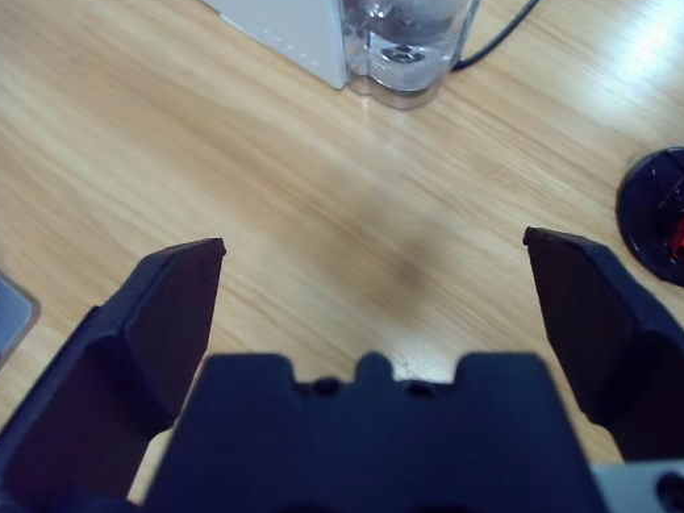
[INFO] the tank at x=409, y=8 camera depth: 0.22 m
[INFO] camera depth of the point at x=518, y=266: 0.28 m
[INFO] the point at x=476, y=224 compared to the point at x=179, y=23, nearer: The point at x=476, y=224
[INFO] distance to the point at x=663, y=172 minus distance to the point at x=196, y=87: -0.05 m
